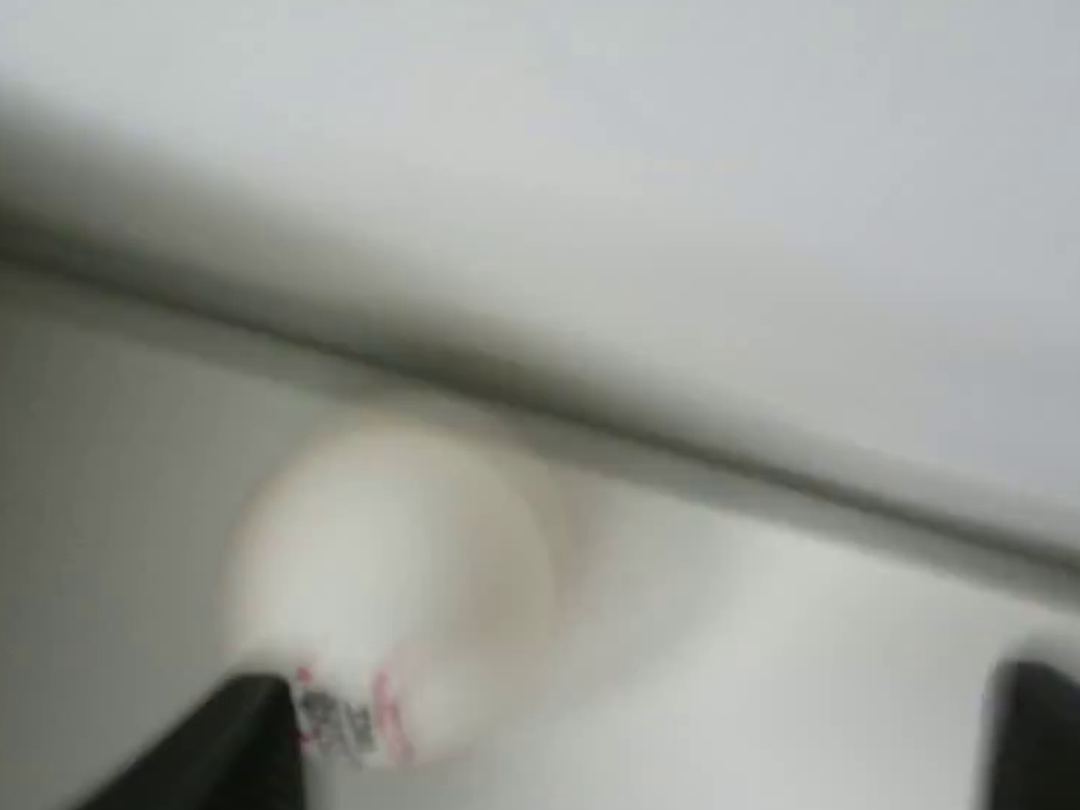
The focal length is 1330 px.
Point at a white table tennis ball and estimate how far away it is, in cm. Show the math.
Position in the image: (391, 592)
Endpoints: (229, 583), (553, 583)
Span in pixels = 553 - 229 = 324 px
Real span ≈ 3.7 cm
Distance from the camera = focal length × real span / span in pixels = 1330 × 3.7 / 324 = 15.2 cm
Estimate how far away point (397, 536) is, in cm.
14.5
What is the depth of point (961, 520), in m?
0.163
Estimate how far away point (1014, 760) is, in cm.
11.2
